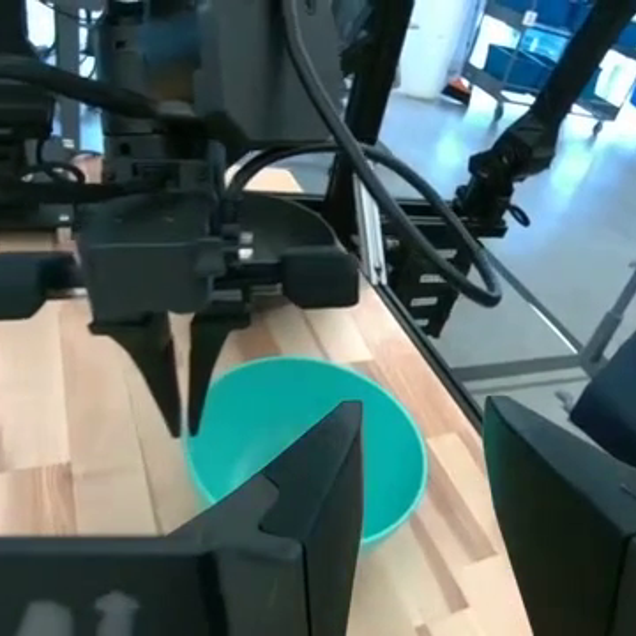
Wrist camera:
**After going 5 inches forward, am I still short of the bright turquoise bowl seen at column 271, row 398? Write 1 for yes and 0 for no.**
1

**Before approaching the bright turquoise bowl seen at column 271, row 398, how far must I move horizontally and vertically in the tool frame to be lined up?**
To line the gripper up with the bright turquoise bowl seen at column 271, row 398 in its own frame, it should move 3.2 inches left and 5.1 inches down.

